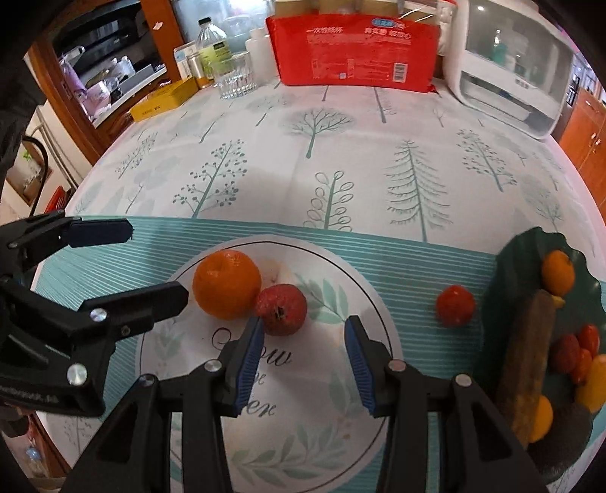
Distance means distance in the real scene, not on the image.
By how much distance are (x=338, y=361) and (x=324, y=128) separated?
25.2 centimetres

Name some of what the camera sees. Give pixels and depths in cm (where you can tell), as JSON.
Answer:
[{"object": "mandarin", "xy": [226, 283], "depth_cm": 12.9}, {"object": "small tomato", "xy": [455, 305], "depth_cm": 11.9}, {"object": "red fruit", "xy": [280, 309], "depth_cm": 12.7}, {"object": "round leaf-printed plate", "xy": [328, 404], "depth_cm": 12.2}, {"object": "glass", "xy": [235, 76]}, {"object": "tree-patterned tablecloth", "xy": [265, 159], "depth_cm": 23.1}]

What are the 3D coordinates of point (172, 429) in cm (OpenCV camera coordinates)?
(-9.8, 12.5, 11.7)

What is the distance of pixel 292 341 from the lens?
14.3 cm

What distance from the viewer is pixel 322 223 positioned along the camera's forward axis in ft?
0.60

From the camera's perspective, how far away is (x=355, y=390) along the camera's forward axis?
124 mm

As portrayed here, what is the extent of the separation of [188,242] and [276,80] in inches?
15.73

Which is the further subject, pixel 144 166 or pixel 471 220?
pixel 144 166

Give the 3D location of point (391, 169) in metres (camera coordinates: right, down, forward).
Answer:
(0.087, -0.090, 0.205)

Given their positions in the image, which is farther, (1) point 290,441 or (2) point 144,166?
(2) point 144,166

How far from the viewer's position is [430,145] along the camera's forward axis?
22.0 centimetres

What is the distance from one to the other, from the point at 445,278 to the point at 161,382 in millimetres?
182

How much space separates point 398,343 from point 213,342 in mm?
126

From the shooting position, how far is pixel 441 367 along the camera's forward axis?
12.1 centimetres

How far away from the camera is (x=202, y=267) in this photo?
13.7cm

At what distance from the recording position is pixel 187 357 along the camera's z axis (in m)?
0.14

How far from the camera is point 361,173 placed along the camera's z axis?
205 mm
